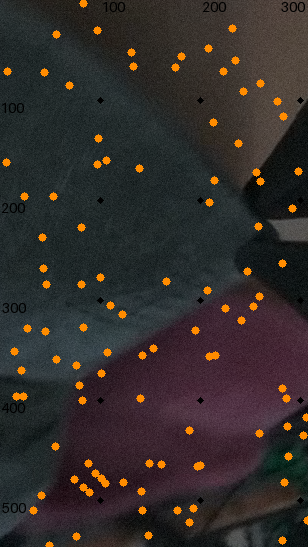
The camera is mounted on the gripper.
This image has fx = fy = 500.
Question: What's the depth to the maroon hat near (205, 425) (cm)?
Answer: 22.7

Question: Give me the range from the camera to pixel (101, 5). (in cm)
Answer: 10.1

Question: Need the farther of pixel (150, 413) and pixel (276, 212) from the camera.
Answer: pixel (150, 413)

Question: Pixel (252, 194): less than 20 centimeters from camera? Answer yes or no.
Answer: Yes

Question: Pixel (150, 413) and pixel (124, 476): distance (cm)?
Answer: 3.2

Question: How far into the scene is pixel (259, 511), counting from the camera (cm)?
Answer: 123.6

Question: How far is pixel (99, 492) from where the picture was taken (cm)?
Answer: 22.1

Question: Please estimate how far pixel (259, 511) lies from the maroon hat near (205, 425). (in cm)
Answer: 116.5

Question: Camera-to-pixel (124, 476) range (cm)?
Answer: 22.3

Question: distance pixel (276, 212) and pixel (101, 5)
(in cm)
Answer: 5.6

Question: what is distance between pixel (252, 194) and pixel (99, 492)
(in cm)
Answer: 17.6

